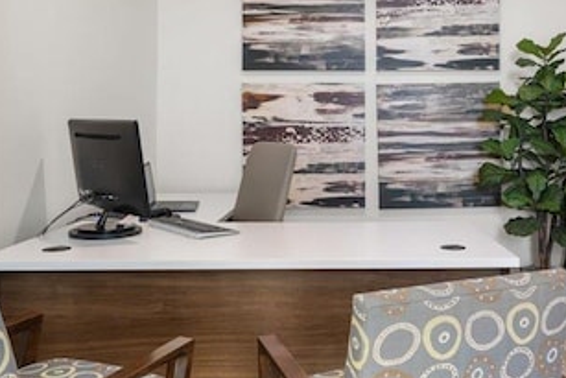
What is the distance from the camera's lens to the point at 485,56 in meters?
3.94

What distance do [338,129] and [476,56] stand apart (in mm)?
1056

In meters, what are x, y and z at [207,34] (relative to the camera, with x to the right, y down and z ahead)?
(-0.50, -1.05, 4.20)

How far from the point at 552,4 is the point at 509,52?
0.44 metres

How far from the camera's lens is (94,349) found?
7.26ft

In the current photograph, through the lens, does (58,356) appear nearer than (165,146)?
Yes

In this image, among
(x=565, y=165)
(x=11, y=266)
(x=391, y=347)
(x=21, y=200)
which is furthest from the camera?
(x=565, y=165)

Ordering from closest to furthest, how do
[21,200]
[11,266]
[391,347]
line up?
[391,347]
[11,266]
[21,200]

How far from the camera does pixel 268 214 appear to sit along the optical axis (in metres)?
3.12

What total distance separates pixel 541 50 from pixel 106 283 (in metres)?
2.79

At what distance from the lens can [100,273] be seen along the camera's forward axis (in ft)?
7.17

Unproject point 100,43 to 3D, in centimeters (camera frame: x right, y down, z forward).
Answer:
(-95, -78, 336)

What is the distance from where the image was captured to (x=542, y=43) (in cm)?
392

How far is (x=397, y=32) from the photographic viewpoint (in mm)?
3995

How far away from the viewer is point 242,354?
2.18 meters

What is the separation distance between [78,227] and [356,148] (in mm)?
2029

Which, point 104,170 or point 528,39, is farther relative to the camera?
point 528,39

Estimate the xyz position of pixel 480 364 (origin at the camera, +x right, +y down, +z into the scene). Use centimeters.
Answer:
(42, 37, 129)

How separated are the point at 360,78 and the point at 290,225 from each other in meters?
1.72

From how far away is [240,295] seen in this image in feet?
7.06

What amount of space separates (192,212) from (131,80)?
1.03 metres

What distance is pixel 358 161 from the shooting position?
412cm

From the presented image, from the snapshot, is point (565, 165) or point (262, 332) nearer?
point (262, 332)
